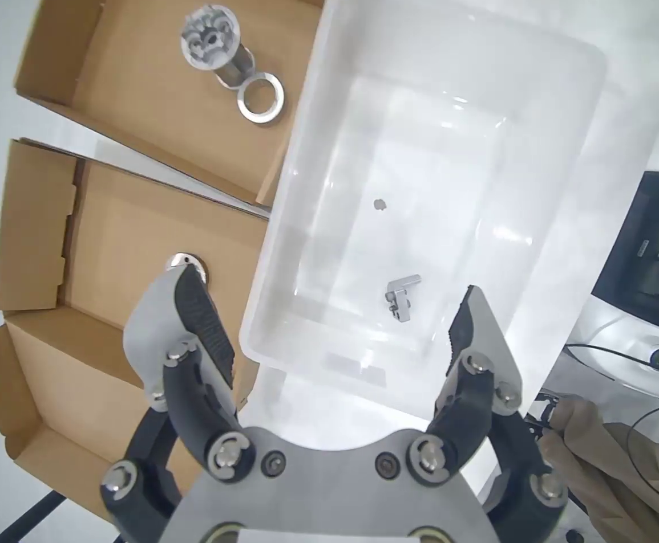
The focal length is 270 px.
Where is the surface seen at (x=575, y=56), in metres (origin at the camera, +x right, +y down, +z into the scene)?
(0.171, -0.149, 0.178)

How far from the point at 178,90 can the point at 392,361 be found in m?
0.369

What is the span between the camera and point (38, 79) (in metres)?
0.250

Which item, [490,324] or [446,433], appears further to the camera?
[490,324]

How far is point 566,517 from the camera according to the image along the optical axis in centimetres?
98.6

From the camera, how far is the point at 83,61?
278 mm

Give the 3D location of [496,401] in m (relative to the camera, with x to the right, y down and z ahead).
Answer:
(0.050, 0.039, 0.081)

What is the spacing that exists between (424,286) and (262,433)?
0.261m

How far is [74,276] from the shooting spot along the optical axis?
32.8cm

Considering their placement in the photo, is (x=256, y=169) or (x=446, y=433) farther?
(x=256, y=169)

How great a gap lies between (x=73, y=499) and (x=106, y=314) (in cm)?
27.2

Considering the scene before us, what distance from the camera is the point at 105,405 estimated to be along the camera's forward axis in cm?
30.7

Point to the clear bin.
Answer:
(291,160)

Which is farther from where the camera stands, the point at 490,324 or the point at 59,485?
the point at 59,485

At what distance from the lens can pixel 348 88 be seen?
264mm

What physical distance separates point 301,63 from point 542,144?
24.3 cm

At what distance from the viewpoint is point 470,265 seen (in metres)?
0.286

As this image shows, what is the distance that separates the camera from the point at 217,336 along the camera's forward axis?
0.101 meters
